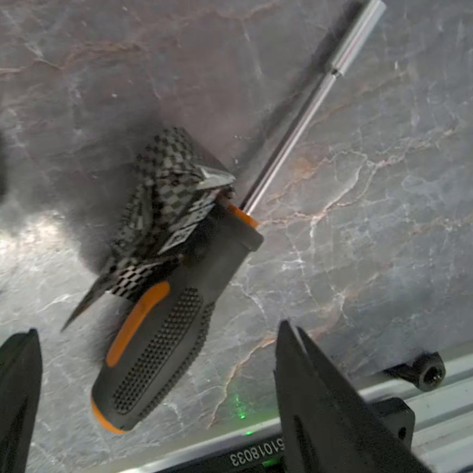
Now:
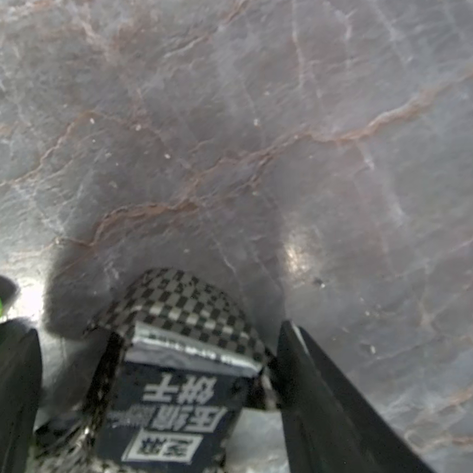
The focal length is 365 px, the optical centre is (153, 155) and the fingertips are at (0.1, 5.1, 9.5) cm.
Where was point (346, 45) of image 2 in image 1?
out of view
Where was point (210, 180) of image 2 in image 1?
[152, 31]
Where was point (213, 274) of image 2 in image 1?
[146, 102]
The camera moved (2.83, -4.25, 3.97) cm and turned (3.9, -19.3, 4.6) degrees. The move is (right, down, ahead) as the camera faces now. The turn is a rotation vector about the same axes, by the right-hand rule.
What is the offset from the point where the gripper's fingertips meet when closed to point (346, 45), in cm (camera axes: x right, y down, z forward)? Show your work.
In image 1: out of view, so can't triangulate
Depth ≈ 8.9 cm
Right of the camera ≈ 4.7 cm
Down from the camera ≈ -2.5 cm
From the fingertips = (right, down, depth) − fingertips = (4.7, -2.5, 8.9) − (0.1, 5.1, 9.5) = (4.6, -7.6, -0.6) cm
Is that point where the fingertips would close? no
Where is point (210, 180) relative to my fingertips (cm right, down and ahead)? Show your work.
In image 1: (152, 31)
Lens distortion: small, but non-square pixels can throw off triangulation
Depth ≈ 9.6 cm
Right of the camera = (x − centre x) × depth ÷ focal length = (210 − 153) × 9.6 ÷ 365 = 1.5 cm
Down from the camera = (y − centre y) × depth ÷ focal length = (180 − 155) × 9.6 ÷ 365 = 0.7 cm
From the fingertips = (right, down, depth) − fingertips = (1.5, 0.7, 9.6) − (0.1, 5.1, 9.5) = (1.4, -4.4, 0.1) cm
Is that point where the fingertips would close? no
